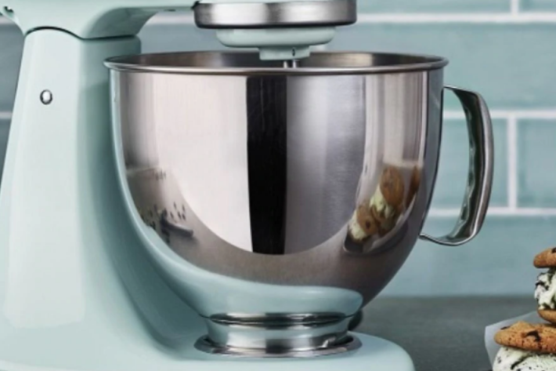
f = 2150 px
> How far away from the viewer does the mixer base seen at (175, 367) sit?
approx. 4.5ft
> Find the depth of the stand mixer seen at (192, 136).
approx. 4.4ft
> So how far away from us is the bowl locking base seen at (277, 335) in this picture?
approx. 4.5ft
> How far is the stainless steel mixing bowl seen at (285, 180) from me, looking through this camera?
approx. 4.4ft
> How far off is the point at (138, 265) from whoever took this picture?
approx. 4.8ft
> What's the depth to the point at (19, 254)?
approx. 4.7ft
